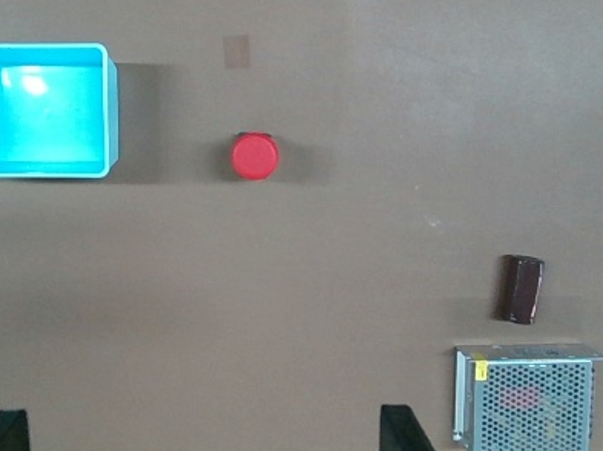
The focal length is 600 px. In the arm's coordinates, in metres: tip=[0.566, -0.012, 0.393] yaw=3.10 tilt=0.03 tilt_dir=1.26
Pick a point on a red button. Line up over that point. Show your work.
Red button: pixel (257, 151)
Going straight down, the gripper lands at: (238, 213)
Offset right in the picture ≈ 0.017 m
Offset up in the picture ≈ 0.062 m
Picture right, in the arm's axes = (cos(yaw), sin(yaw)) = (cos(3.10), sin(3.10)) = (-0.999, 0.042)
Picture up, in the arm's axes = (-sin(yaw), cos(yaw)) = (-0.042, -0.999)
Move = offset right × picture right + offset up × picture up = 0.017 × (-0.999, 0.042) + 0.062 × (-0.042, -0.999) = (-0.020, -0.061) m
New position = tip + move = (0.566, -0.012) + (-0.020, -0.061) = (0.546, -0.073) m
Distance to move = √((-0.020)² + (-0.061)²) = 0.064 m
Lined up before the move (within 0.02 m)? 0.064 ≥ 0.02, so no
